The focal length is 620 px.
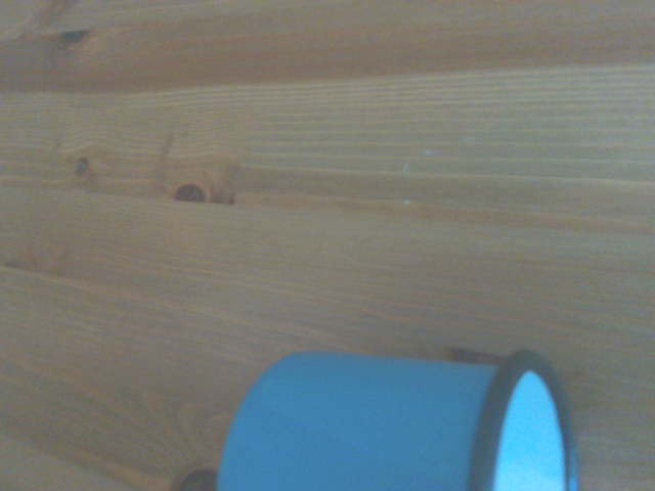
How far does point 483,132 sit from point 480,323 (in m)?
0.072

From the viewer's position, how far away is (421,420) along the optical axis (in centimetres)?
15.4

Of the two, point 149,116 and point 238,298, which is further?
point 149,116

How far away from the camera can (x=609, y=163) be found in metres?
0.211

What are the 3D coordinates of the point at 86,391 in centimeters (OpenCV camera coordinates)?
(-11.8, 7.2, 30.8)

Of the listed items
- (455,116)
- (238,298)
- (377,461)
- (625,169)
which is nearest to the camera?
(377,461)

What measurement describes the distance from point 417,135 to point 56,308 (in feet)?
0.684

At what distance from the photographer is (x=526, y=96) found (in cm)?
22.9

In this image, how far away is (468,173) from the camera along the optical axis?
0.234 meters

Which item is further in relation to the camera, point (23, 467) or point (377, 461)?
point (23, 467)

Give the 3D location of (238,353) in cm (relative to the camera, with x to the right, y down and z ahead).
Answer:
(-3.8, 4.7, 26.8)

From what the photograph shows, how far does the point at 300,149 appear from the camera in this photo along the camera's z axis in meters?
0.271

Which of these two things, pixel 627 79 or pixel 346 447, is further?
pixel 627 79

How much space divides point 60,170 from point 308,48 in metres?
0.158

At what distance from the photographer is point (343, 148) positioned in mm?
261

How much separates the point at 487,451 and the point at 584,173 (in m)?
0.114

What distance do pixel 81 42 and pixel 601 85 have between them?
0.905ft

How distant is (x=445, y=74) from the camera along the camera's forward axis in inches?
9.67

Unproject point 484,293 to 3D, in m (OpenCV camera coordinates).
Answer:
(0.056, 0.017, 0.223)

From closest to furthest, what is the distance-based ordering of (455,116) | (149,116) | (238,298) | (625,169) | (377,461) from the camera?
(377,461) → (625,169) → (455,116) → (238,298) → (149,116)

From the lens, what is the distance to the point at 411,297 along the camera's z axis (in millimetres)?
235

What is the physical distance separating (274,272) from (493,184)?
0.321 ft

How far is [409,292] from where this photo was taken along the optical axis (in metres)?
0.236
